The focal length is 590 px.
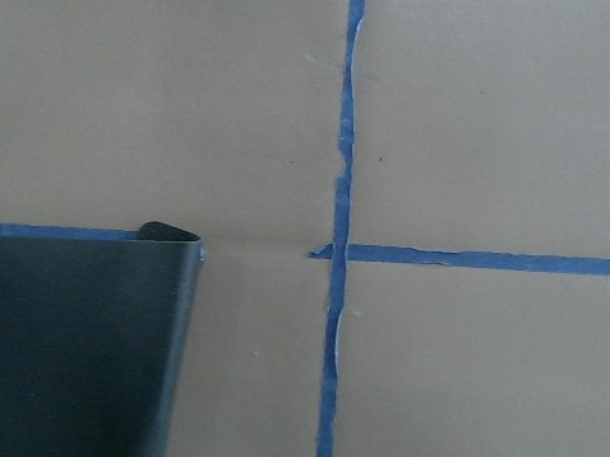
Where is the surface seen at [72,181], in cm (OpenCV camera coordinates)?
(-14.5, -2.9, 37.7)

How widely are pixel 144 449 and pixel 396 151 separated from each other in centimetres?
23.2

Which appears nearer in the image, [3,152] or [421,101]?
[421,101]

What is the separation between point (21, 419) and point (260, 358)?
152 millimetres

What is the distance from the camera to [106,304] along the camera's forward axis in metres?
0.368

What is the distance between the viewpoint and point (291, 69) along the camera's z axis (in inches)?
14.21

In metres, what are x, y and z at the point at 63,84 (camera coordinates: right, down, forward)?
(-0.151, -0.090, 0.377)

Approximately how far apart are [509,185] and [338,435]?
0.599ft

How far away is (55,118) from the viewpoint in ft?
1.238

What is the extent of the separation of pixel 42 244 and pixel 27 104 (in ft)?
0.292

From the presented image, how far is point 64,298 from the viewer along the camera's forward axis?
0.373 metres

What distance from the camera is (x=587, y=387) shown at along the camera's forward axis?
345 mm

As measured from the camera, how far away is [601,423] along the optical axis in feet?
1.132

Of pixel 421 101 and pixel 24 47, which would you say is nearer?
pixel 421 101

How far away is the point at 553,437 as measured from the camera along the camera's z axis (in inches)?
13.70

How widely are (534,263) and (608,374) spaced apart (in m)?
0.078

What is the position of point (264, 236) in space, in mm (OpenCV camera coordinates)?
(-24, 5, 364)

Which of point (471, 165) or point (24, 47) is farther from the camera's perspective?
point (24, 47)

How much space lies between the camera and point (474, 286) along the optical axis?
1.152 ft

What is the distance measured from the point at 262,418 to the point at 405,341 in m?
0.098

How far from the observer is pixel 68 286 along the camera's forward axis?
373 mm
